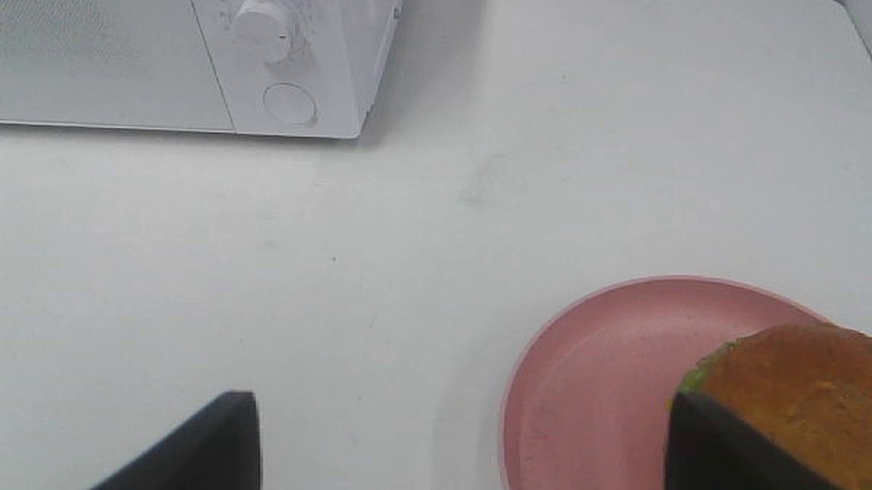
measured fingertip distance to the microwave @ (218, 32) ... 419 mm.
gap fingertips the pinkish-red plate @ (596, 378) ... 291 mm.
